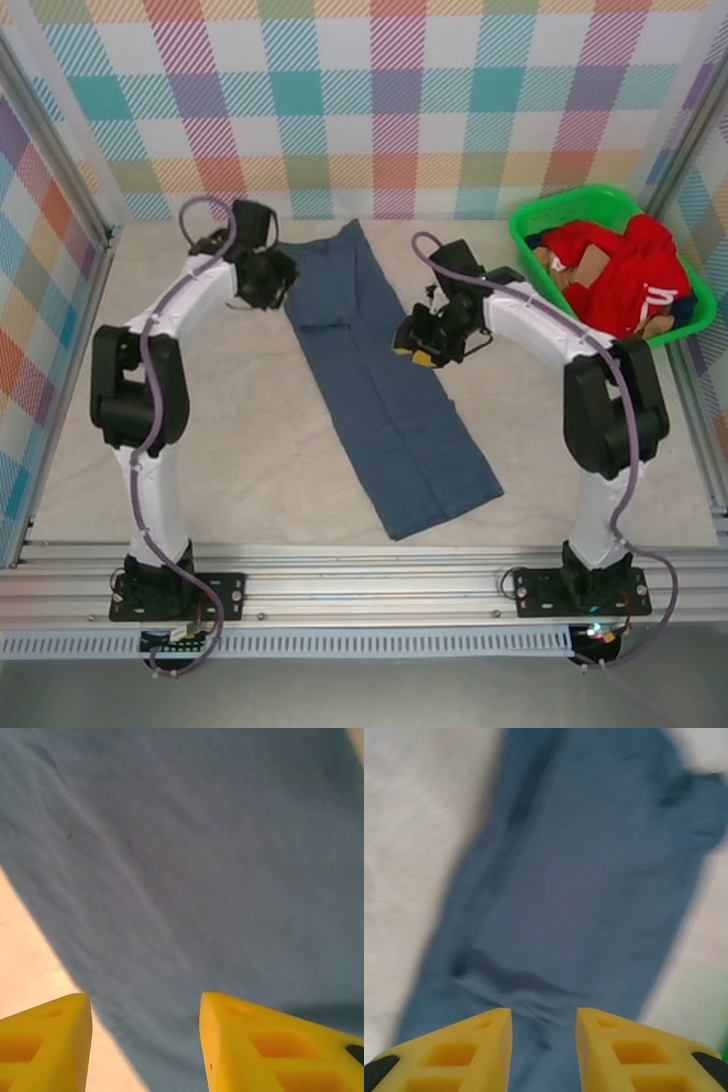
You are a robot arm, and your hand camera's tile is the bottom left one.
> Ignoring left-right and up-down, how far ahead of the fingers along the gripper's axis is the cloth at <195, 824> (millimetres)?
90 millimetres.
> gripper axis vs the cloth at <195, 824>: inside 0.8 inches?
No.
